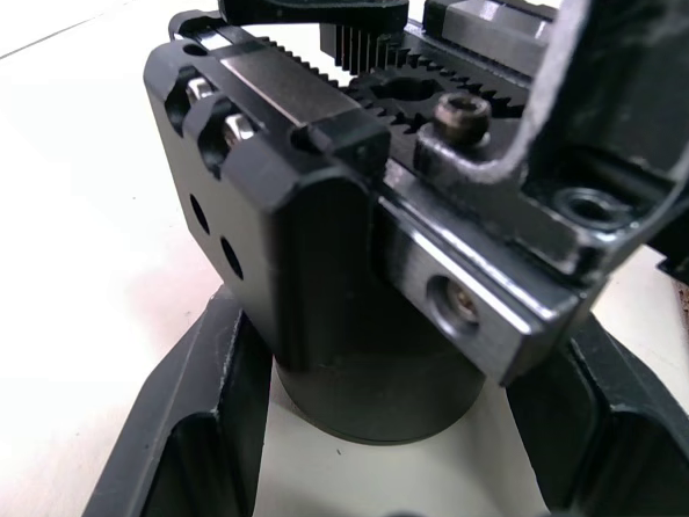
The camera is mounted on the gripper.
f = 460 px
How far does the point at (258, 365) lie from the point of view of this shot?
Around 0.072 m
In terms of depth, which comes first from the camera: the point at (290, 508) or the point at (626, 405)?
The point at (626, 405)
If you measured from the camera, would the point at (261, 373) or the point at (664, 335) be closer?
The point at (261, 373)
Need depth of the point at (348, 20) from the camera.
Around 0.072 m
Camera-to-point at (604, 362) range?
Around 0.062 m
